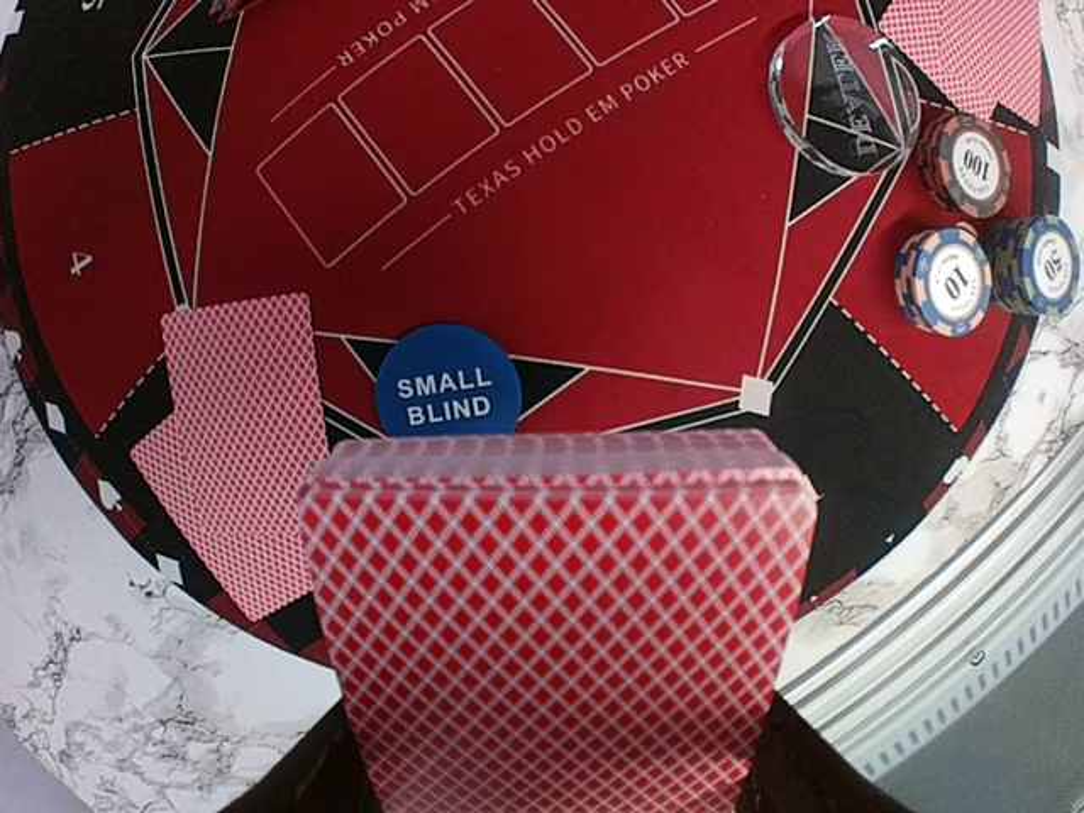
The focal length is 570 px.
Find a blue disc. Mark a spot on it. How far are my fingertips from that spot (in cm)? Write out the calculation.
Where the fingertips would meet: at (557, 715), depth ≈ 9.3 cm
Blue disc: at (446, 381), depth ≈ 18.4 cm
Ahead = object depth - fingertip depth = 18.4 - 9.3 = 9.1 cm
Right of the fingertips ≈ -3.5 cm
Down from the fingertips ≈ -6.5 cm
Total distance = √(ahead² + right² + down²) = √(9.1² + (-3.5)² + (-6.5)²) = 11.7 cm
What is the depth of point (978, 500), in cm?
21.3
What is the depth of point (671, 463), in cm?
6.6
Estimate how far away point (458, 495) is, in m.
0.061
